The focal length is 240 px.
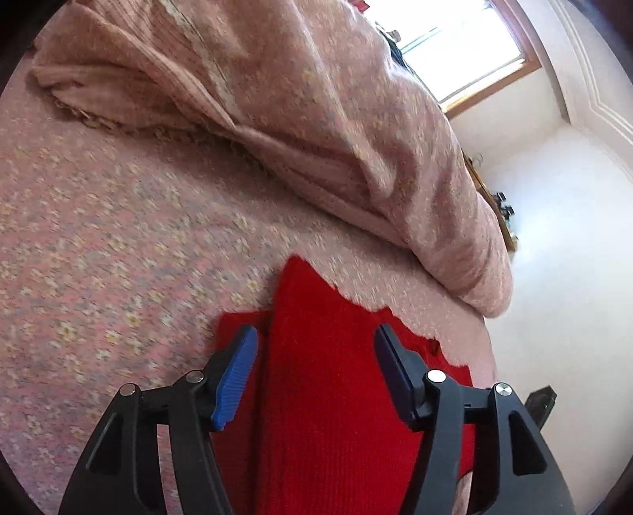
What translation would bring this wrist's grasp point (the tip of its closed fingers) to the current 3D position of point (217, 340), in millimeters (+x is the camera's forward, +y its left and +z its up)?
(16, 65, -14)

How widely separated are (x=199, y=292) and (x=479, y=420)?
171 mm

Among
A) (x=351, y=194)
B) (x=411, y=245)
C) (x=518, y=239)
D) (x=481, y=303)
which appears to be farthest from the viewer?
(x=518, y=239)

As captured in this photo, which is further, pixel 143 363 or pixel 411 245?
pixel 411 245

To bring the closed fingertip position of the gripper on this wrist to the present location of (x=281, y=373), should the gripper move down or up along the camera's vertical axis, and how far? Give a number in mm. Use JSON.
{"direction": "down", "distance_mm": 39}

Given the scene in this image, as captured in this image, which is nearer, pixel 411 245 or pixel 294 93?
pixel 294 93

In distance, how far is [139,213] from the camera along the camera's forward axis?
136 millimetres

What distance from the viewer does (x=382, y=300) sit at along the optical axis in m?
0.30

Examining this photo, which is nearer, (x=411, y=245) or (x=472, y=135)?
(x=411, y=245)

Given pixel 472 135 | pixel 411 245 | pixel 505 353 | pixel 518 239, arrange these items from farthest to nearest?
pixel 472 135 → pixel 518 239 → pixel 505 353 → pixel 411 245

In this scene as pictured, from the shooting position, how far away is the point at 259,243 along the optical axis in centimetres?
20.4

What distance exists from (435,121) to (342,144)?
130 millimetres

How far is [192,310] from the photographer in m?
0.14

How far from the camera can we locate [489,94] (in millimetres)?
1513

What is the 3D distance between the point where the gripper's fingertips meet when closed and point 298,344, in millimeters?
51

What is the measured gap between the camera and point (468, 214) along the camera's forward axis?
301mm

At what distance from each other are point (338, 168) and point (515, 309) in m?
1.96

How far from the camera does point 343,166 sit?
212 millimetres

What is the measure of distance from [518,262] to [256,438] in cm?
220.3

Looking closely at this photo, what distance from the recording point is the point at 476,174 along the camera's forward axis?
1.74 m

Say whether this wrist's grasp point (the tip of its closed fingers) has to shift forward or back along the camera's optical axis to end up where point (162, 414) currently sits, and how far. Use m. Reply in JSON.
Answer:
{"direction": "back", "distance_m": 0.072}

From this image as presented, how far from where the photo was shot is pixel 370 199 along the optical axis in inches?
9.92

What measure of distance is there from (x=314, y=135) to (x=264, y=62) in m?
0.08

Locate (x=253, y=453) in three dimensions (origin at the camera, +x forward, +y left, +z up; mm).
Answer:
(116, 40, -117)

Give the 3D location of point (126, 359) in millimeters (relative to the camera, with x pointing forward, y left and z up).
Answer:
(101, 109, -53)

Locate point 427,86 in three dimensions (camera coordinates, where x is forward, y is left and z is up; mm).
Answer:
(1741, -1080, 1759)

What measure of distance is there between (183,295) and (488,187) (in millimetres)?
2687
